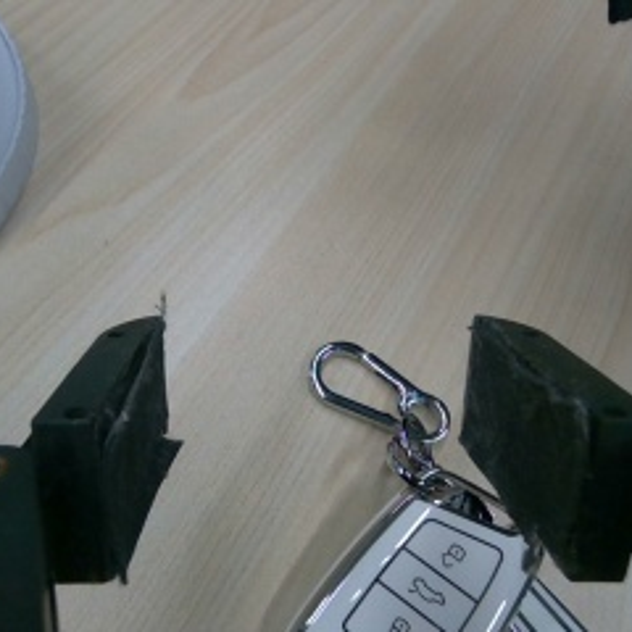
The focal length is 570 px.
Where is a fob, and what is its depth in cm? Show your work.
Location: (435, 572)
Edges: (343, 560), (538, 560)
Size in pixels = 538 − 343 = 195 px
Real size ≈ 4.8 cm
Distance from the camera = focal length × real size ÷ size in pixels = 570 × 4.8 ÷ 195 = 14.0 cm
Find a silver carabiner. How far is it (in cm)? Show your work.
Location: (417, 398)
Edges: (315, 361), (449, 428)
Size in pixels = √((449 − 315)² + (428 − 361)²) = 150 px
Real size ≈ 4.6 cm
Distance from the camera = focal length × real size ÷ size in pixels = 570 × 4.6 ÷ 150 = 17.5 cm
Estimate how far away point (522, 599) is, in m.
0.149
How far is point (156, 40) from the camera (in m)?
0.239
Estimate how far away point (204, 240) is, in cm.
19.9
